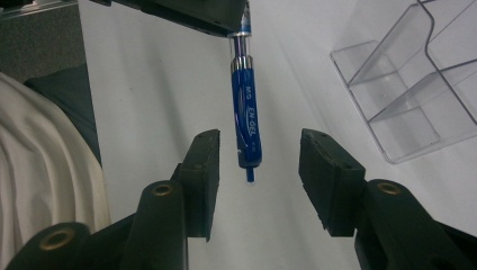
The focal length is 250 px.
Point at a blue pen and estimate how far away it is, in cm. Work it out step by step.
Position in the image: (249, 145)
Endpoints: (233, 93), (255, 91)
Apparent span = √((255 - 233)² + (93 - 91)²) = 22 px
Physical span ≈ 1.1 cm
Depth = focal length × physical span / apparent span = 250 × 1.1 / 22 = 12.5 cm
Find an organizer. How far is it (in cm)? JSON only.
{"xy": [404, 52], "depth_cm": 16.5}
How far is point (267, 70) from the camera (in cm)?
24.8
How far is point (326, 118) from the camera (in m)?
0.23
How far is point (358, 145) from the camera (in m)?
0.22
